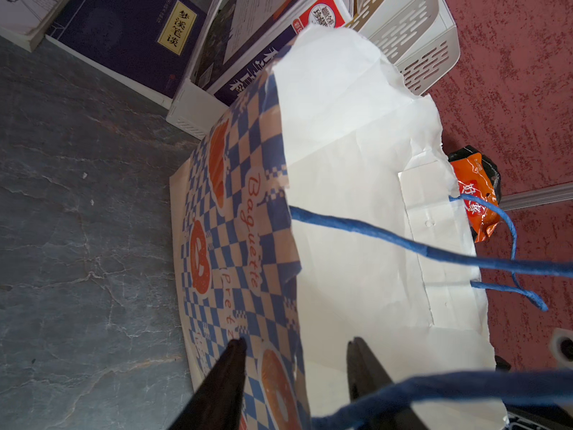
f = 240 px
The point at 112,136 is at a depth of 298 mm.
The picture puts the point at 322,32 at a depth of 113 mm.
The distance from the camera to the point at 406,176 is 249 mm.
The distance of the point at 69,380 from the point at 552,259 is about 994 mm.
